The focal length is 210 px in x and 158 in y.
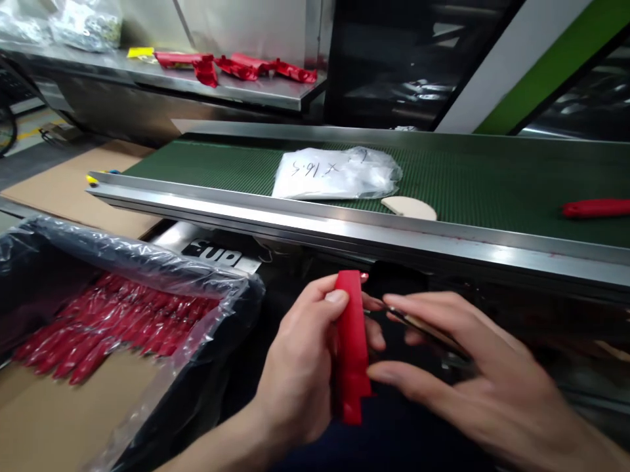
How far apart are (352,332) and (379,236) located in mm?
204

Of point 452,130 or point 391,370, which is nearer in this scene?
point 391,370

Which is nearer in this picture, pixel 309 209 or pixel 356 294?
pixel 356 294

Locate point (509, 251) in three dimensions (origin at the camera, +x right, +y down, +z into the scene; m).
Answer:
(0.266, 0.028, 0.287)

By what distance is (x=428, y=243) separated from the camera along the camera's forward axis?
11.88 inches

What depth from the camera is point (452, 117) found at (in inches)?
18.19

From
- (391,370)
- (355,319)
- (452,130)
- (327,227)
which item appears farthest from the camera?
(452,130)

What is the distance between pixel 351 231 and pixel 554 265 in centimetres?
27.5

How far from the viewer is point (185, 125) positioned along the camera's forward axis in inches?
23.20

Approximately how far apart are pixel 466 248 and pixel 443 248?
32 mm

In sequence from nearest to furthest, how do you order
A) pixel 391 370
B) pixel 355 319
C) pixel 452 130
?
pixel 391 370 < pixel 355 319 < pixel 452 130

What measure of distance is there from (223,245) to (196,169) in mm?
270

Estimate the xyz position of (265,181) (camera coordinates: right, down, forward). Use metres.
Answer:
(-0.103, -0.150, 0.437)

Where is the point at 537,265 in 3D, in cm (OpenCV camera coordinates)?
(30.1, 5.3, 28.2)

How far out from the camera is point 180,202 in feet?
1.363

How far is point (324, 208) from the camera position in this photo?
0.347m

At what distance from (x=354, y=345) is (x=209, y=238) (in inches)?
23.46

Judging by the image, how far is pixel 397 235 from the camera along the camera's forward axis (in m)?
0.315

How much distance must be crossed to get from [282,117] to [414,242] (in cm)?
54.6

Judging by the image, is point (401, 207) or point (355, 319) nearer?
point (355, 319)

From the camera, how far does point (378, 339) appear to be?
15.8 centimetres

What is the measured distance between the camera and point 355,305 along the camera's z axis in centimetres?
15.6

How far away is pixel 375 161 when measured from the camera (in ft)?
1.328
